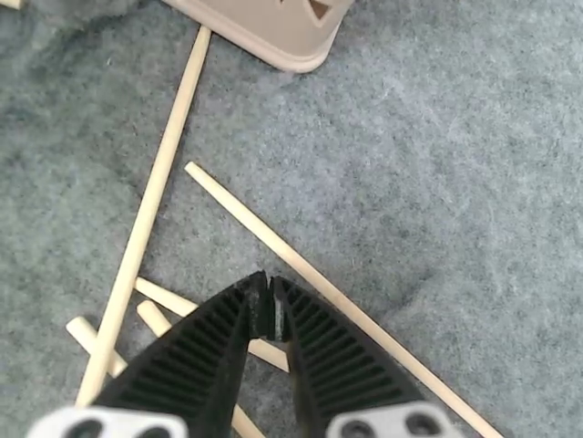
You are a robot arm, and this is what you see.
What's the z-distance of the spot at pixel <497, 267> from the camera, in centimetres?
Answer:
Approx. 19.7 cm
In terms of distance to the camera, which is greater: the spot at pixel <468, 386> or the spot at pixel <40, 102>?
Answer:
The spot at pixel <468, 386>
Camera-to-spot at pixel <397, 413> range, in centimetres?
Answer:
Approx. 7.3 cm
Compute the depth of the spot at pixel <333, 146> in camera coordinates. In centimetres, please.
Answer:
Approx. 18.0 cm
Is the camera more than 50 cm away from the spot at pixel <510, 139>?
Answer:
No
Measure how far the spot at pixel <185, 332> and the spot at pixel <510, 139> are from each other. In centimetres, please.
Answer:
Approx. 19.4 cm
Determine whether the spot at pixel <185, 332> is located at a distance greater than 7 cm from the camera.
Answer:
Yes
